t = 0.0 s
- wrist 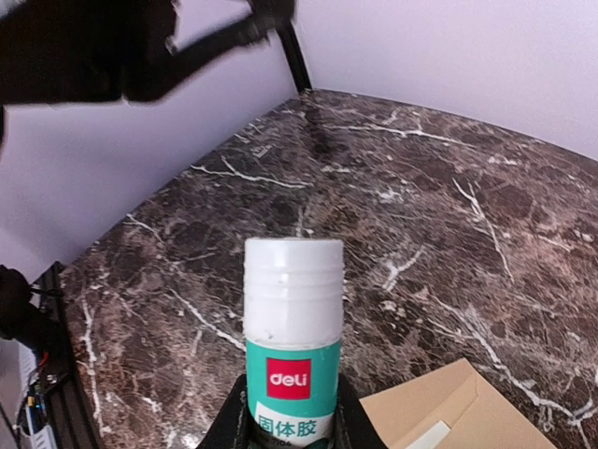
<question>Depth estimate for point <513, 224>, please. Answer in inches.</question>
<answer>12.2</answer>
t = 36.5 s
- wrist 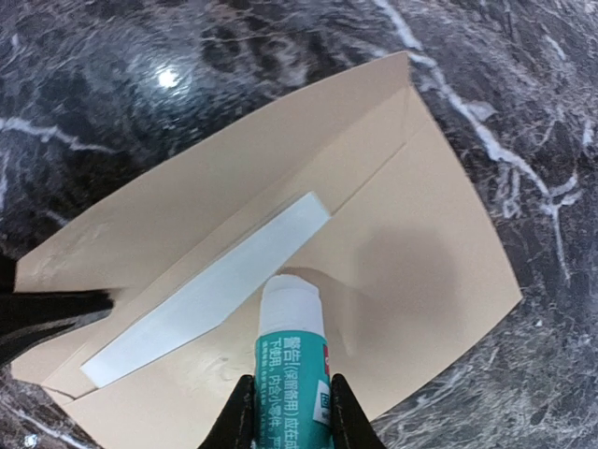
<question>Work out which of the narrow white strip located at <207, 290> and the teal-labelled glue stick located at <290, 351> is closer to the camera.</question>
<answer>teal-labelled glue stick</answer>
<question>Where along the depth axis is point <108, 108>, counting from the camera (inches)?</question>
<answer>4.1</answer>
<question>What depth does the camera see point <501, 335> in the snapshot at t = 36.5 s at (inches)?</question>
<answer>4.9</answer>
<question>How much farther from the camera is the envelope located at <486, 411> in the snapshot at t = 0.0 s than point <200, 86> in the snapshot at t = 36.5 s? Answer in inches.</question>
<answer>3.6</answer>
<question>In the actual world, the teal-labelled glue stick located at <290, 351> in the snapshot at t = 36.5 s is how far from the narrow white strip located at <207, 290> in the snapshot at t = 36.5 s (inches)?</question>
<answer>1.8</answer>
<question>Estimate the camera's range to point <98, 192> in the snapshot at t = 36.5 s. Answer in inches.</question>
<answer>4.3</answer>
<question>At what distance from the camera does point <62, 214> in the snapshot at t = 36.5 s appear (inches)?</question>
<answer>4.3</answer>
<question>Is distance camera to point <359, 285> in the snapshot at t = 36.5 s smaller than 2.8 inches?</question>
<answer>No</answer>
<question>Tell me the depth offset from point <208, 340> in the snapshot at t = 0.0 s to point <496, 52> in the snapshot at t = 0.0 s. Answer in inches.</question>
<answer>2.1</answer>
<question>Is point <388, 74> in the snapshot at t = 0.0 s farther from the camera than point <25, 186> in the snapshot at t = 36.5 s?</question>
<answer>Yes</answer>
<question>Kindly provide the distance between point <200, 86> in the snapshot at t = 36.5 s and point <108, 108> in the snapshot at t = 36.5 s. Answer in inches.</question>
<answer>1.5</answer>
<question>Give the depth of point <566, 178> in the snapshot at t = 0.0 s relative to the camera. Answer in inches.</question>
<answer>12.7</answer>
